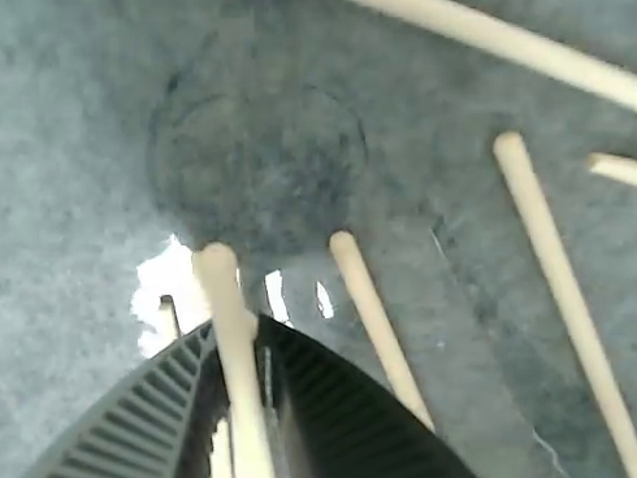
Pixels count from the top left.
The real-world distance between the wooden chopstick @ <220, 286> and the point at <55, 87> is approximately 53 mm.
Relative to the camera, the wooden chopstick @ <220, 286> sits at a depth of 125 mm.
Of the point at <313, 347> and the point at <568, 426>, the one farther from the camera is the point at <568, 426>.
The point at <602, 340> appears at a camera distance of 154 mm.
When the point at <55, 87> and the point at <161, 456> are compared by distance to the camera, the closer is the point at <161, 456>.
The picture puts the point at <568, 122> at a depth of 127 mm.
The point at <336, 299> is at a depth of 143 mm.
